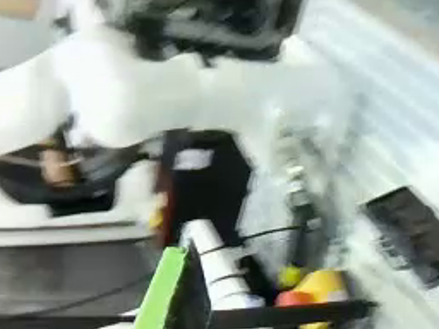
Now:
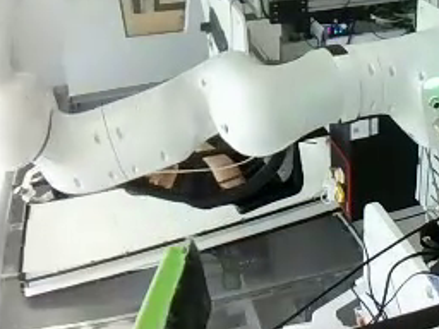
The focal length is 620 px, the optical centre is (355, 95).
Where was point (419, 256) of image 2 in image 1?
[240, 277]
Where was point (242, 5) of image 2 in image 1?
[104, 10]
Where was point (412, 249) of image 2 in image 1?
[232, 269]
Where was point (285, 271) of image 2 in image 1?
[77, 288]
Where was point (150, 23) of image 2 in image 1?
[5, 3]
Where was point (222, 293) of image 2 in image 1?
[17, 296]
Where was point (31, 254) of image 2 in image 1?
out of view
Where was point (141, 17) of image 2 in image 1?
out of view
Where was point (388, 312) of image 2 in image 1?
out of view
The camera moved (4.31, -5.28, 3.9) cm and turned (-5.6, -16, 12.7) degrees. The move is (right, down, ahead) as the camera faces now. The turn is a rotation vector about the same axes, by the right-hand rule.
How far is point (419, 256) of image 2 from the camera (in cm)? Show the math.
Same point in image 1: (240, 277)
Lens distortion: too large to triangulate
Depth by eye ≈ 101.4 cm
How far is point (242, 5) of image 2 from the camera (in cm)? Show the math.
Same point in image 1: (104, 10)
Lens distortion: too large to triangulate
Depth by eye ≈ 251.1 cm
